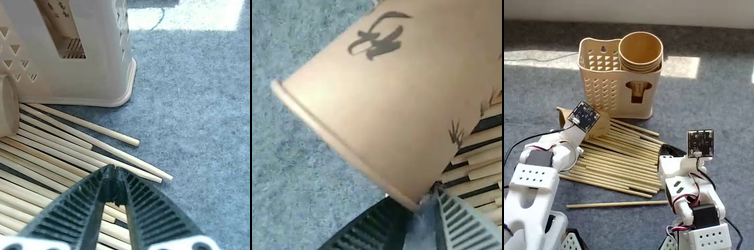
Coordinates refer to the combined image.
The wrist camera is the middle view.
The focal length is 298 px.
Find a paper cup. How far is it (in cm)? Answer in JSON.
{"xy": [409, 88], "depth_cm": 9.5}
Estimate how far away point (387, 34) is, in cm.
9.7
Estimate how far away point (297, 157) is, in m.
0.193
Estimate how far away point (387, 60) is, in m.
0.095
